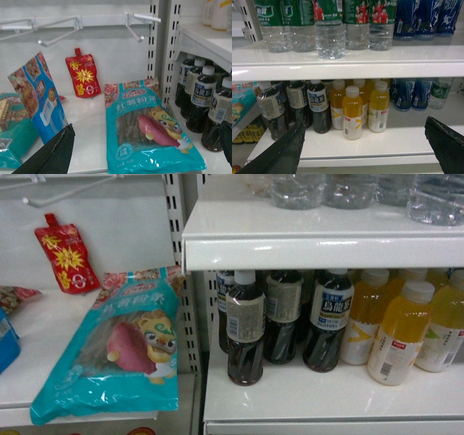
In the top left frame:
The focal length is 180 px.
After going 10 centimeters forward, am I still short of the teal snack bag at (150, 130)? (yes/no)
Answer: yes
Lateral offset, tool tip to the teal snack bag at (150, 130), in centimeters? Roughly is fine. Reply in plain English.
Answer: The arm's lateral step to align the jaws with the teal snack bag at (150, 130) is 4 centimeters right.
